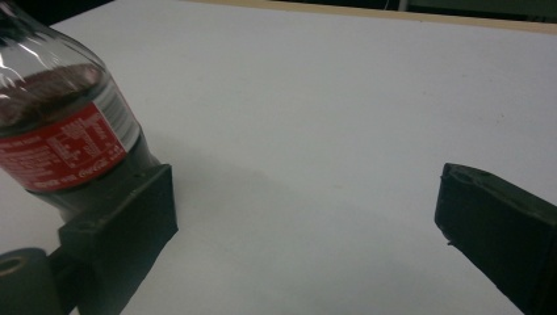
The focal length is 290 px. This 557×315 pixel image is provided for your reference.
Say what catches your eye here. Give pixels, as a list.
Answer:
- bottle [59,131]

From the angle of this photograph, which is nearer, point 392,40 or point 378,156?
point 378,156

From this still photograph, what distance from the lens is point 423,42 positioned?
38.0cm

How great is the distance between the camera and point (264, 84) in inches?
13.40

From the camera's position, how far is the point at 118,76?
1.313ft

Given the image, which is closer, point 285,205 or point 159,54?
point 285,205

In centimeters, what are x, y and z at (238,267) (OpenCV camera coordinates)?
(-2.4, 6.8, 17.8)

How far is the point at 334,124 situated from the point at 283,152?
0.061m

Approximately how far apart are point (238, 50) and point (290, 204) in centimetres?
29.6

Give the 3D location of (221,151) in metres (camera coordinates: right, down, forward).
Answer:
(-0.051, -0.006, 0.260)

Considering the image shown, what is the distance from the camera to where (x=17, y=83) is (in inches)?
5.03

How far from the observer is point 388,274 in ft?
0.539

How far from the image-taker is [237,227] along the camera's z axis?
0.199m

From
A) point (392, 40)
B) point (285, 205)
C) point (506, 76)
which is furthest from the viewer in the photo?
point (392, 40)

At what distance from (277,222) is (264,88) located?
186 mm

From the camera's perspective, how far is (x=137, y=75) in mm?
399

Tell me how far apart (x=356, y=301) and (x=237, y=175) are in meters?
0.129

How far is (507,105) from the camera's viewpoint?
0.872 feet
